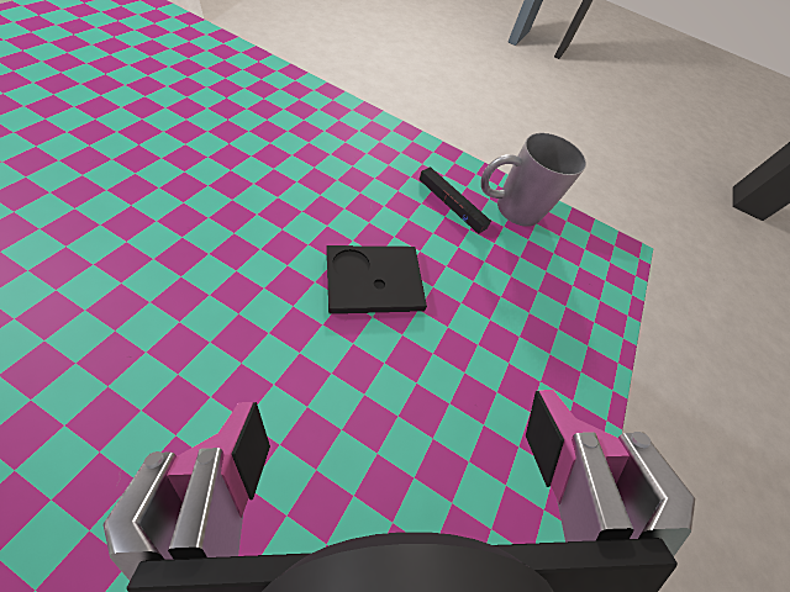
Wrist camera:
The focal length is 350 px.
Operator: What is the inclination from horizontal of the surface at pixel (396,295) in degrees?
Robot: 0
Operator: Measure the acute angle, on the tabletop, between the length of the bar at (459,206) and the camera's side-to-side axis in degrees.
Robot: 49
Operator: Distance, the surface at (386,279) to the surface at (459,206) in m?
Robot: 0.15
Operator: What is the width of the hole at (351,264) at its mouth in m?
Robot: 0.04
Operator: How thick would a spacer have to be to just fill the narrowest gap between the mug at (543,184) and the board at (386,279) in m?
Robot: 0.12
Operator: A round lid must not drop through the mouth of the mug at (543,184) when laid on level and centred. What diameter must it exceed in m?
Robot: 0.07
